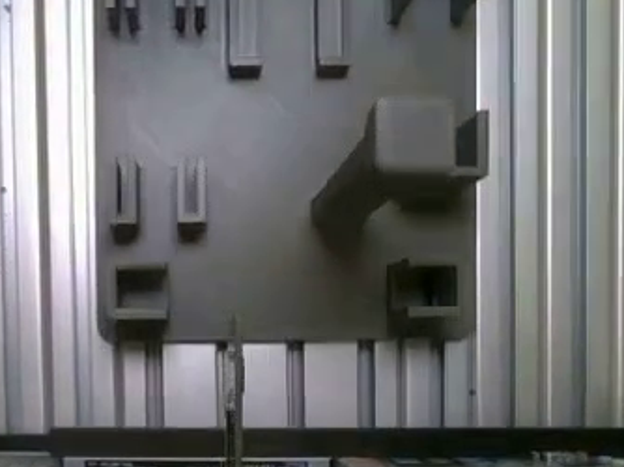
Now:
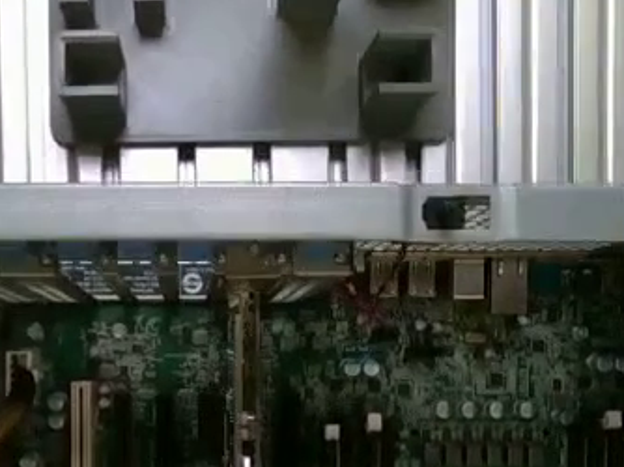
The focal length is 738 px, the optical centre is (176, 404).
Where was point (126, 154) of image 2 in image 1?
[168, 349]
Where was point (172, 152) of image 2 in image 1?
[211, 347]
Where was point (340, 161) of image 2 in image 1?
[369, 351]
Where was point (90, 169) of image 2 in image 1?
[134, 362]
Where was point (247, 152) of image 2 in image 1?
[282, 347]
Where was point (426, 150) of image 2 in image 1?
[449, 345]
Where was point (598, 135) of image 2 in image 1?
[609, 333]
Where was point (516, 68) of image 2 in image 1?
[532, 271]
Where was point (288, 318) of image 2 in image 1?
out of view
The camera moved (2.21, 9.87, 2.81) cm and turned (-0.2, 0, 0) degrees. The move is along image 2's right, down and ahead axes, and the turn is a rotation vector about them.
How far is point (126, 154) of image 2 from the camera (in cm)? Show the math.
Same point in image 1: (168, 349)
Lens distortion: small
With the camera's turn undone = (168, 349) rotated by (0.2, 0, 0) degrees = (168, 346)
Parallax in y = 346 - 154 = 192 px
Pixels from centre = 346 - 404 = -58 px
Depth = (focal length × move down - pixels from centre × move ahead) / parallax = (738 × 9.87 - (-58) × 2.81) / 192 = (7284.06 - (-162.98)) / 192 = 7447.04 / 192 = 38.8 cm
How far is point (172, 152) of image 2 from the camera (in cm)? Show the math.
Same point in image 1: (211, 347)
Lens distortion: small
With the camera's turn undone = (211, 347) rotated by (0.2, 0, 0) degrees = (211, 344)
Parallax in y = 344 - 152 = 192 px
Pixels from centre = 344 - 404 = -60 px
Depth = (focal length × move down - pixels from centre × move ahead) / parallax = (738 × 9.87 - (-60) × 2.81) / 192 = (7284.06 - (-168.6)) / 192 = 7452.66 / 192 = 38.8 cm
